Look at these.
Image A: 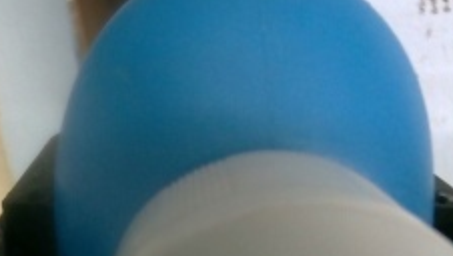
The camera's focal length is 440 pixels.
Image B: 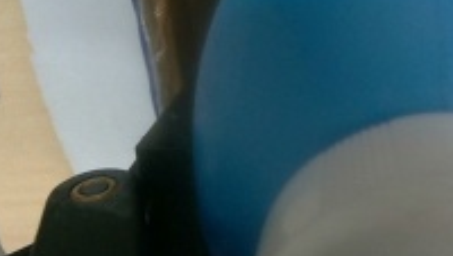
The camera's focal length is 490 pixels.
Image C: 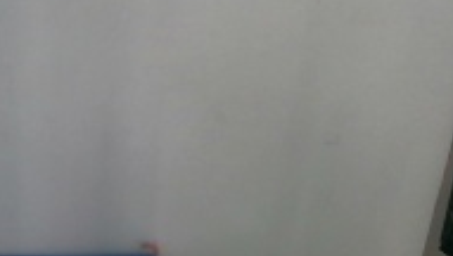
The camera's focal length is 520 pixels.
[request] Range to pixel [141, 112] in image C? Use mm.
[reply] 227 mm
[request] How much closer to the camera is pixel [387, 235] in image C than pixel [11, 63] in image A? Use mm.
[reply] 133 mm
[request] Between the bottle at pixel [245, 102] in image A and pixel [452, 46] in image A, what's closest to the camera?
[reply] The bottle at pixel [245, 102] in image A
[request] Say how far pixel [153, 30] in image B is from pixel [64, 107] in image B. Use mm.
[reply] 240 mm
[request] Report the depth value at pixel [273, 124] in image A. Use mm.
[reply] 79 mm
